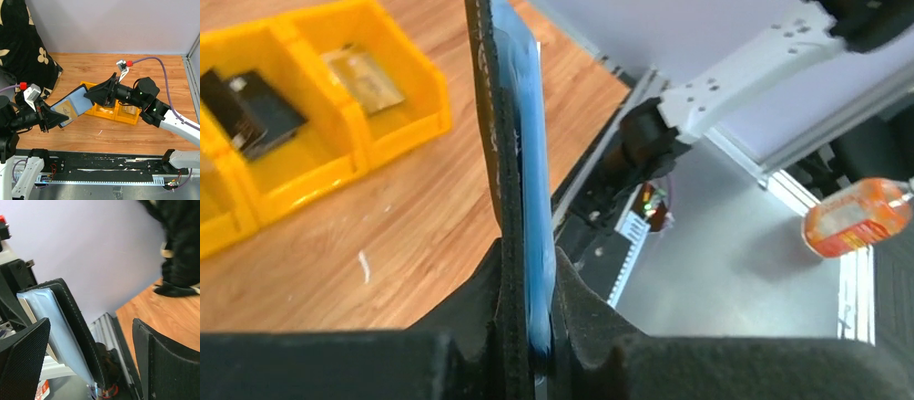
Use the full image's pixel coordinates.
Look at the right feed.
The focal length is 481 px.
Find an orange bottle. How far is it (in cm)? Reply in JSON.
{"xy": [860, 214], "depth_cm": 77.8}
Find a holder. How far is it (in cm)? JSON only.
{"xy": [512, 144], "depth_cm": 9.4}
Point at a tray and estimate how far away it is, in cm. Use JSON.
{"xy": [269, 212], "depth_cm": 43.2}
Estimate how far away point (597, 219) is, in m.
0.651
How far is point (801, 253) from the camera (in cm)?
84.9
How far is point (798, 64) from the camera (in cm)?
50.2
